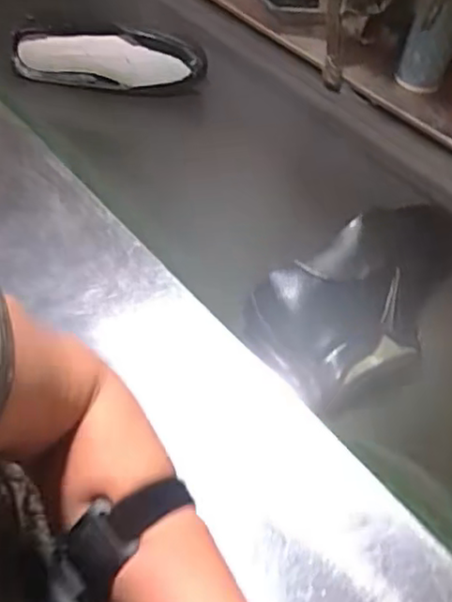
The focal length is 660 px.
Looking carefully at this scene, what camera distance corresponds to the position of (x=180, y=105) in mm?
1007

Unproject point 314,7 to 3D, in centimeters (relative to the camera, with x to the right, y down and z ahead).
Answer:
(15.0, -49.2, 106.0)

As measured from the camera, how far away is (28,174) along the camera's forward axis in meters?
0.78

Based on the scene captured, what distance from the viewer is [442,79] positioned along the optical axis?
3.389 ft

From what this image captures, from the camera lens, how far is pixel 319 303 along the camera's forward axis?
0.67m

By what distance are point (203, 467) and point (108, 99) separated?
0.63 metres

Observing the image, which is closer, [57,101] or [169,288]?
[169,288]

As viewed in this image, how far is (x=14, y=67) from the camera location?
969mm

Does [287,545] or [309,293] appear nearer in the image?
[287,545]

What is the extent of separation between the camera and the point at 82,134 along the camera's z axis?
39.62 inches

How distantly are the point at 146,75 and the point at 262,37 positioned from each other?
0.26 metres

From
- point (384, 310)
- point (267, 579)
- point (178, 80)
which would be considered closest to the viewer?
point (267, 579)

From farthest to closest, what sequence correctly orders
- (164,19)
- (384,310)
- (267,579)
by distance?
(164,19) > (384,310) > (267,579)

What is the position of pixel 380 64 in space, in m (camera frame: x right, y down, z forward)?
(0.252, -0.385, 1.040)

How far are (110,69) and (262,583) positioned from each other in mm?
729

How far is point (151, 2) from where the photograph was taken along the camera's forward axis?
1177 millimetres

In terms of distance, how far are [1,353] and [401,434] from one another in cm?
49.0

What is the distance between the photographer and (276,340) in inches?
26.01

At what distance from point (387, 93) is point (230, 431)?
644 millimetres

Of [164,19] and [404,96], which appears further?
[164,19]

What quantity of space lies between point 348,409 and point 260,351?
0.329 feet

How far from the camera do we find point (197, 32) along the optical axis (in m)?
1.12

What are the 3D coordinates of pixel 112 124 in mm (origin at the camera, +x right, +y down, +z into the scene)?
(-181, -279, 1012)
